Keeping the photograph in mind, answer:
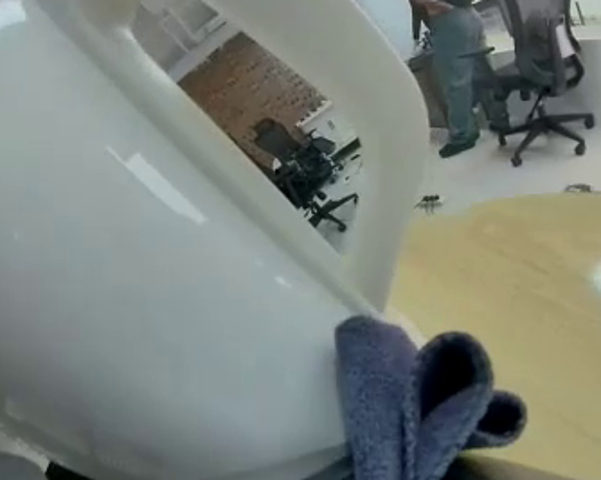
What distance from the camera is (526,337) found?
102mm

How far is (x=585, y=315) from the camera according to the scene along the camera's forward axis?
0.083m

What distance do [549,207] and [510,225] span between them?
35 mm

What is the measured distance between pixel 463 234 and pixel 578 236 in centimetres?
8.9

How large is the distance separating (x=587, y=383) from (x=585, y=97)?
2001mm

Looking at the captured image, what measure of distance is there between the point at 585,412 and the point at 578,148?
6.010 feet

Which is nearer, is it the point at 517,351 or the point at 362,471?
the point at 362,471

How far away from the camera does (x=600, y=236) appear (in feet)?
0.341

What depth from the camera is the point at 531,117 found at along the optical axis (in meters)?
1.294

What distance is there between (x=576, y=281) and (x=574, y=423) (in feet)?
0.276

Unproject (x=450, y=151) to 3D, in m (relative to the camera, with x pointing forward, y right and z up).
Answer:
(1.879, 1.084, 0.734)

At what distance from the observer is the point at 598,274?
0.091 m

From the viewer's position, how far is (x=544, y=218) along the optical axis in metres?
0.146

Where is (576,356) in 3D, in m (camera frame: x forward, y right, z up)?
(0.074, 0.127, -0.050)

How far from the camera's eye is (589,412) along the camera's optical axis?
0.054 meters

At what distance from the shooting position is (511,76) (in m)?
1.083

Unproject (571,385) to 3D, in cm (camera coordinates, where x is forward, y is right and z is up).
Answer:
(6.8, 11.8, -6.2)

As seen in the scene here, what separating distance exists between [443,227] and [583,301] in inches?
5.32

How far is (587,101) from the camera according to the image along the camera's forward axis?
3.305 ft
